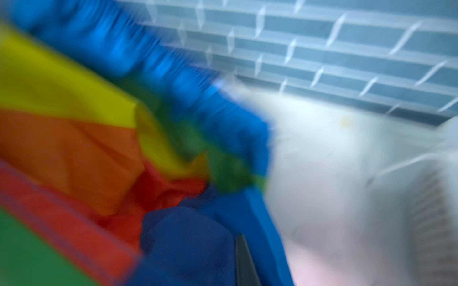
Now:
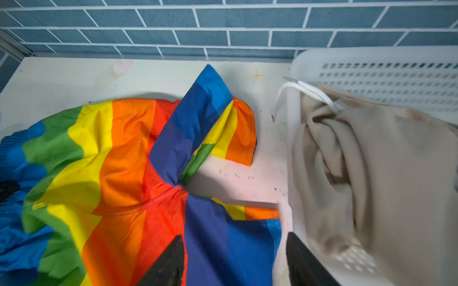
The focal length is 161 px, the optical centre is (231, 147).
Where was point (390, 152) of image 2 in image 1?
out of view
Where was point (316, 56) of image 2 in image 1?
out of view
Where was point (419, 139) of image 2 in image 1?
out of view
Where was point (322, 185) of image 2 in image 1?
out of view
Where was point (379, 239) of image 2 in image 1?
out of view
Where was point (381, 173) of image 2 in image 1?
out of view
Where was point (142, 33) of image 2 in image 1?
[224, 59]
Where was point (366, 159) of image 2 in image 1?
out of view
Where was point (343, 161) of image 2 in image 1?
out of view
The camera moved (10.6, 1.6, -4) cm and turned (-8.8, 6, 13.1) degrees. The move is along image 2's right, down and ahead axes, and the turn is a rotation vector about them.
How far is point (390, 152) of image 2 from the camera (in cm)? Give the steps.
Same point in image 1: out of view, so can't triangulate
Estimated depth ≈ 13.7 cm
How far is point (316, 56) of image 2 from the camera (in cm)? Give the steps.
Same point in image 1: out of view, so can't triangulate
Estimated depth ≈ 23.3 cm
